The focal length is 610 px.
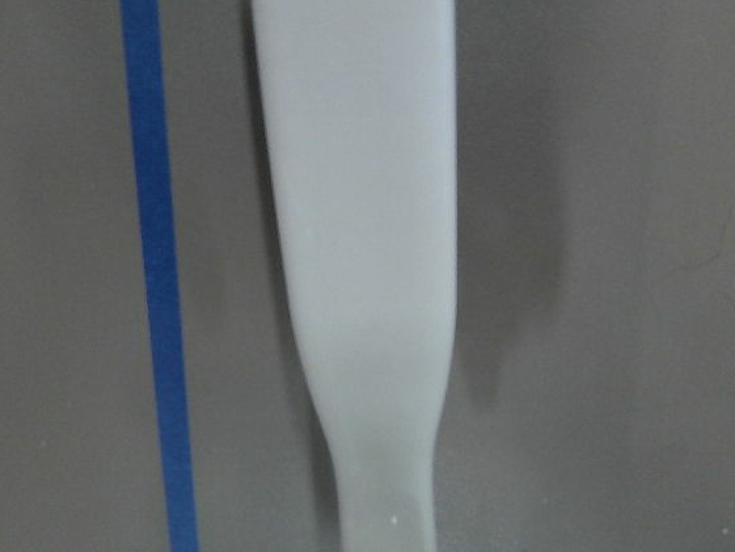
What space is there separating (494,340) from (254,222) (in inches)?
3.33

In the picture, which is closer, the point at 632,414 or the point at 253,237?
the point at 253,237

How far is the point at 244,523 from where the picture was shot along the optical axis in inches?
8.33

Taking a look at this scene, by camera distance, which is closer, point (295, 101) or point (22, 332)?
point (295, 101)

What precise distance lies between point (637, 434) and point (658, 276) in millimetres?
57

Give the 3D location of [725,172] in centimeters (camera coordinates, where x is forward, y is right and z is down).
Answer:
(18.3, 10.8, -3.1)

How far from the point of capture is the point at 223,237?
18.1cm

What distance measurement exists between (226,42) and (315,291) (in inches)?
2.82

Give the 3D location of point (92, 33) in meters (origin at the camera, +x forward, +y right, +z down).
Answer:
(0.163, -0.074, -0.065)

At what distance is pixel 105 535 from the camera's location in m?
0.210

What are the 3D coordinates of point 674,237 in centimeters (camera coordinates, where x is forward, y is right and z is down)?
(18.9, 9.5, -1.2)

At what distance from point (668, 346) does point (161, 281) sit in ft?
0.538

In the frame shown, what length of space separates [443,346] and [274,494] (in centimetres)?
8.7

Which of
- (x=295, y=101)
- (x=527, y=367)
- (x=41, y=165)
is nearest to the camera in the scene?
(x=295, y=101)

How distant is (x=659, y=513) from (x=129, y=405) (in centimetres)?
19.1

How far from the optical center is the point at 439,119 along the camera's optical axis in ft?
0.508

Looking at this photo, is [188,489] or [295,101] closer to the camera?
[295,101]

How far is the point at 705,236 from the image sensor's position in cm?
18.9

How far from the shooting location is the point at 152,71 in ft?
0.546

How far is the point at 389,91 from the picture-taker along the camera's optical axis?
14.9 centimetres

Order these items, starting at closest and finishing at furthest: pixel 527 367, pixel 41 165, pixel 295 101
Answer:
pixel 295 101, pixel 41 165, pixel 527 367

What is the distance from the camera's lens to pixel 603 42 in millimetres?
171

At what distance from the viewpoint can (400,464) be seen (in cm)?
18.1
